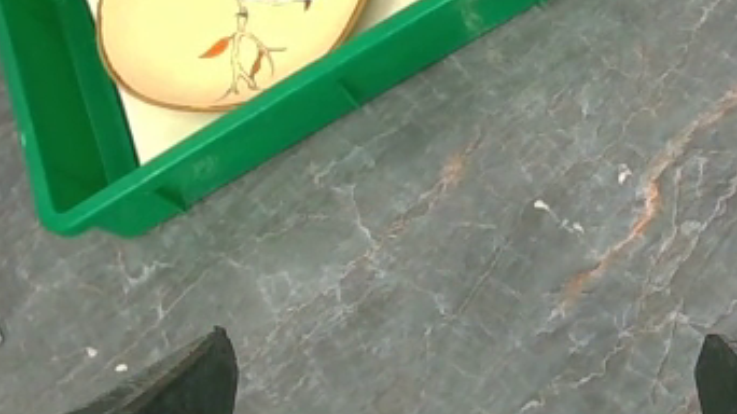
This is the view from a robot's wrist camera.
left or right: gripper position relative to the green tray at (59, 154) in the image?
Right
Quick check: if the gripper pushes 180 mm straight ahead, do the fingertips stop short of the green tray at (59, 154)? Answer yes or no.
Yes
